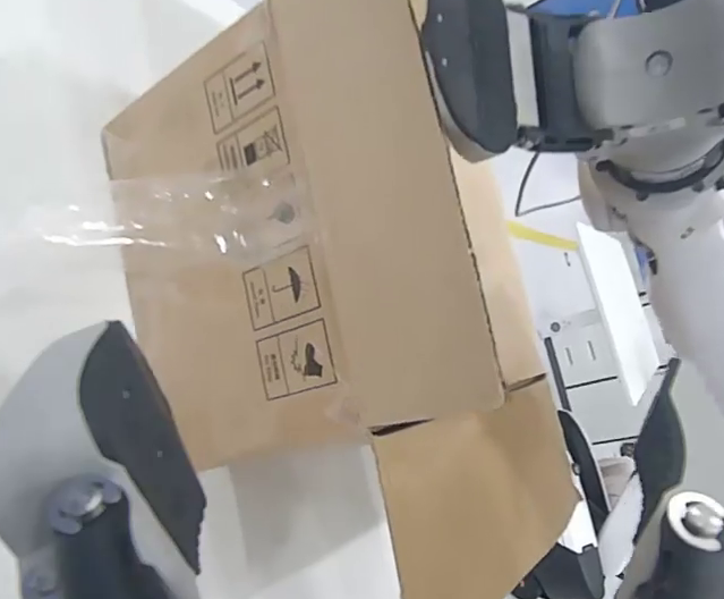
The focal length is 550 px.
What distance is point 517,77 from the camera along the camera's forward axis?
17.9 cm

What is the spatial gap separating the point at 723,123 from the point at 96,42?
1.318 ft

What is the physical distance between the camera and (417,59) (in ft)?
0.538

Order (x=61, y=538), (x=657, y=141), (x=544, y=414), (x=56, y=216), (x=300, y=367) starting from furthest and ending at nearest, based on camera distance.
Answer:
1. (x=544, y=414)
2. (x=56, y=216)
3. (x=300, y=367)
4. (x=657, y=141)
5. (x=61, y=538)

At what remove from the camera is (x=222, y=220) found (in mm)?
297

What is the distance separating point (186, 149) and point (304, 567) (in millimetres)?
311

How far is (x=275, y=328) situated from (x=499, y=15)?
0.170m

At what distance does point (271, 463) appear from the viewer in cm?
41.5

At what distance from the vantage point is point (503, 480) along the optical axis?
0.357 meters

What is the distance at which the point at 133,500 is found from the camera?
0.269 ft

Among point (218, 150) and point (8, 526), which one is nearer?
point (8, 526)

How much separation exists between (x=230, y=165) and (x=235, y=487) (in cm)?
22.1

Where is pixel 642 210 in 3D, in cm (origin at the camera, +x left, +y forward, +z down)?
(-14.5, 27.3, -4.6)

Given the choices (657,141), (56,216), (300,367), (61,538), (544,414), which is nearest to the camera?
(61,538)

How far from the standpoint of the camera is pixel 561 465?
0.459 metres

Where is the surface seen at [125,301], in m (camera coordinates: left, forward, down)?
(0.152, 0.359, 0.001)

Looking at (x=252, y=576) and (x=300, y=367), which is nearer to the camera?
(x=300, y=367)

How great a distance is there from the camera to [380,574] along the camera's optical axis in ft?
1.562

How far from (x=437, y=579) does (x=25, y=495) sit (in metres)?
0.237

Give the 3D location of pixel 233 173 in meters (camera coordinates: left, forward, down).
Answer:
(0.069, 0.304, -0.068)

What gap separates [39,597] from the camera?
0.254 feet

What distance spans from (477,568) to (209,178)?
10.58 inches

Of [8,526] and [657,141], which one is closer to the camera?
[8,526]
